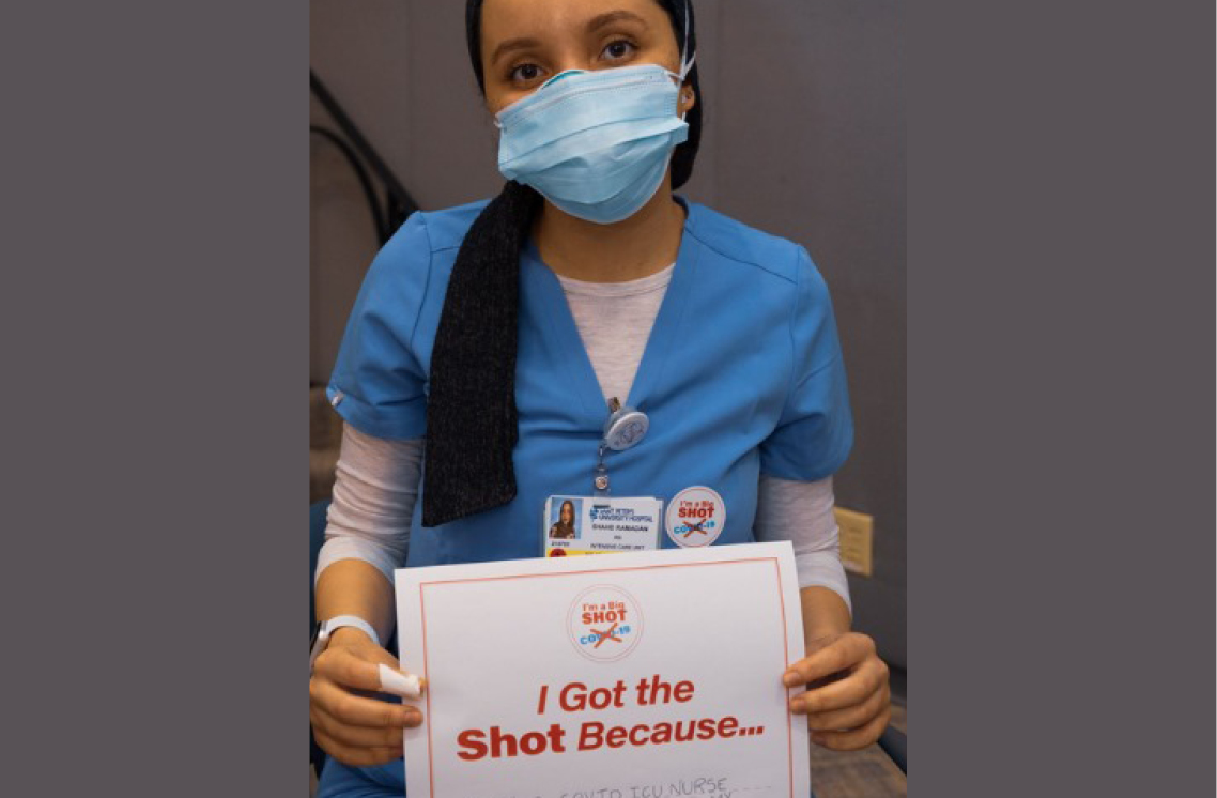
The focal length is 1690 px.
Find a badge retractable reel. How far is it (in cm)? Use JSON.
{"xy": [617, 440], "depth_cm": 120.7}
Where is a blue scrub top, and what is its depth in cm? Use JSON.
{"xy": [689, 380], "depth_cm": 123.0}
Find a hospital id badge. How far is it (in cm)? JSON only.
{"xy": [600, 524], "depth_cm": 120.4}
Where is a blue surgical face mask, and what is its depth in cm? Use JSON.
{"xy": [596, 139], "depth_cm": 116.8}
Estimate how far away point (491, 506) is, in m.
1.20
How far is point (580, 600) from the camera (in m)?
1.10
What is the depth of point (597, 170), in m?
1.18
